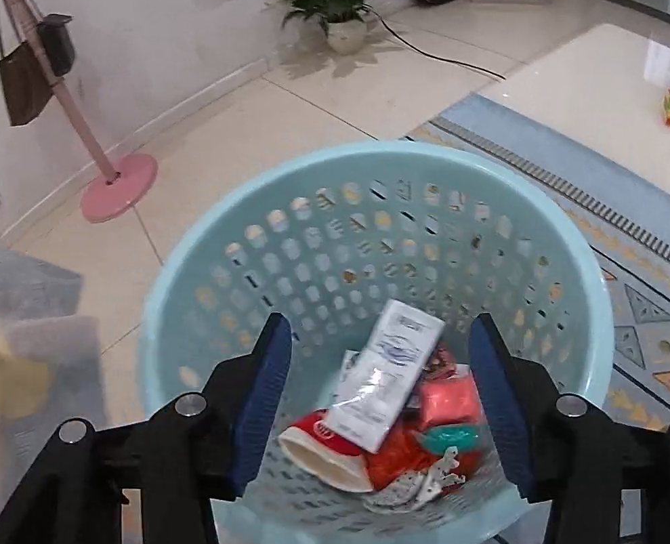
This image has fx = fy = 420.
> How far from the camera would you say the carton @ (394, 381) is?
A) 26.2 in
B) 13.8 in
B
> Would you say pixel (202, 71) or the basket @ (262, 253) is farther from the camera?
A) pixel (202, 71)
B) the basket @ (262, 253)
A
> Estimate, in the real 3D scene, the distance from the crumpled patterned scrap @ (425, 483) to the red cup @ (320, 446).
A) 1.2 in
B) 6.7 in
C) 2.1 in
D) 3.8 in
D
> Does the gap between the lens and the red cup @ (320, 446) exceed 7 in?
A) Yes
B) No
A
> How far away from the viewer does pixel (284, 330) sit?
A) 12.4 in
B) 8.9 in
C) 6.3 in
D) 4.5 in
D
